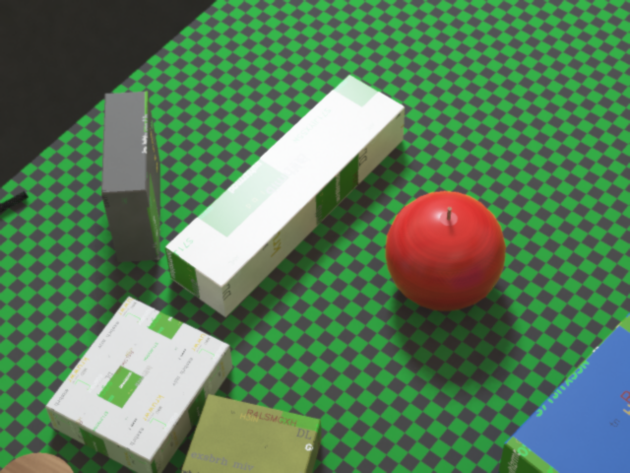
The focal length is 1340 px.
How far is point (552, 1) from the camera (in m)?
1.022
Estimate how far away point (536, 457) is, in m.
0.716
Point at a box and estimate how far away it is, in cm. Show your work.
Pixel: (284, 195)
Endpoints: (187, 290), (382, 94)
Span in pixels = sqrt((382 - 187)**2 + (290 - 94)**2) = 276 px
Actual span ~ 19.2 cm
Distance from the camera = focal length * actual span / span in pixels = 1340 * 19.2 / 276 = 93.2 cm
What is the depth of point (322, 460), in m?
0.803
